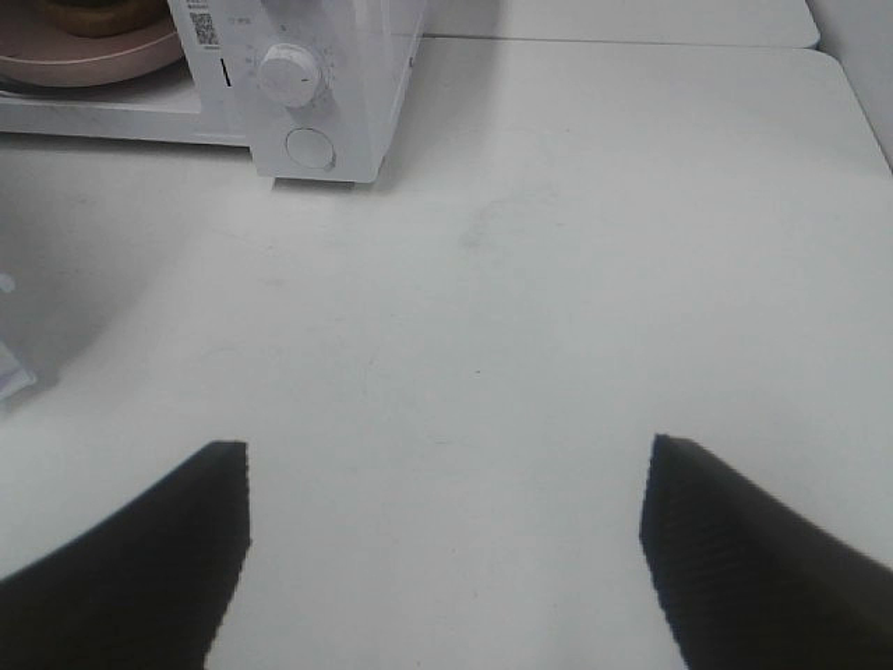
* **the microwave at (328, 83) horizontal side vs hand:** Left
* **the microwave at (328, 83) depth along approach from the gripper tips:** 383 mm
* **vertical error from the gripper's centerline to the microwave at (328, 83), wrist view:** 47 mm up
